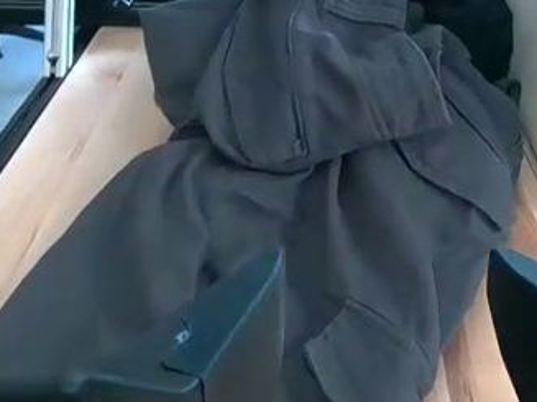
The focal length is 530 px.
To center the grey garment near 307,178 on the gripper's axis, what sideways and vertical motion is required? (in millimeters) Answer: Move the gripper 37 millimetres left and 71 millimetres down.
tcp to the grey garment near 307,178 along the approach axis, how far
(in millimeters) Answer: 246 millimetres forward.
